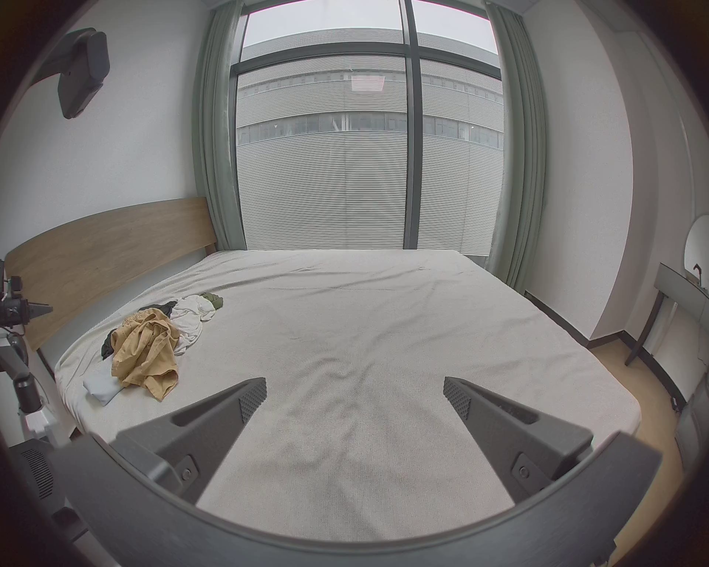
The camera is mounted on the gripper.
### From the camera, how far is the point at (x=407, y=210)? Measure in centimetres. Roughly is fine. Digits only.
138

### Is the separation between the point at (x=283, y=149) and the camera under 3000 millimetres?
yes

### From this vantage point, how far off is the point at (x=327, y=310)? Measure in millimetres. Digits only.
636

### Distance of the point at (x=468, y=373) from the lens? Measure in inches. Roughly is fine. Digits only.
15

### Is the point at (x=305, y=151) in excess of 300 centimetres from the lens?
no

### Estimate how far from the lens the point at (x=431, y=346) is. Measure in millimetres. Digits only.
460

